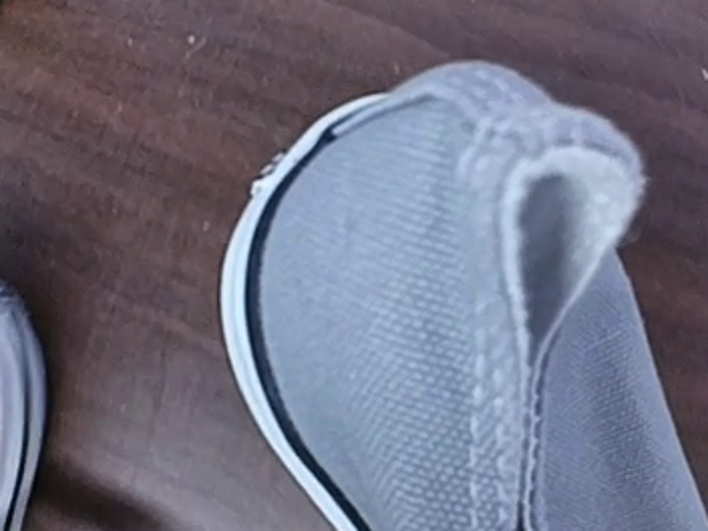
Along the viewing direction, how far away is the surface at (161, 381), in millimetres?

Approx. 172 millimetres.

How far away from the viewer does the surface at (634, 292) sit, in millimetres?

Approx. 162 millimetres.

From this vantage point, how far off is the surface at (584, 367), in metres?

Approx. 0.155 metres.

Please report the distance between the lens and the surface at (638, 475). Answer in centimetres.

Approx. 15.0 centimetres.

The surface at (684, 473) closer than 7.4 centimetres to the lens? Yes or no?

No.

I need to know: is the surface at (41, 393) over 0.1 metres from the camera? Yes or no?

Yes.

